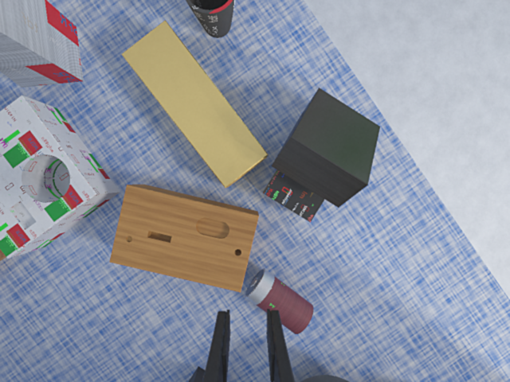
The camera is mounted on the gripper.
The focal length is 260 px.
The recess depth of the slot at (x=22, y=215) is 5 mm.
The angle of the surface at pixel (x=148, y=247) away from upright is 90°.
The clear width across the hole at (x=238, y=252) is 6 mm.
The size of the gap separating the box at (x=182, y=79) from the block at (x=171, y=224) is 17 mm.
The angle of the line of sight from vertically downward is 2°.
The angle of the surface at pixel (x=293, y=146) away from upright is 39°.
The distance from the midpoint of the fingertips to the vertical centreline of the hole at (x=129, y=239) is 110 mm.
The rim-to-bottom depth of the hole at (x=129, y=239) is 3 mm.
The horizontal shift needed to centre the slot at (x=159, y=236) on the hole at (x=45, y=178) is 109 mm.
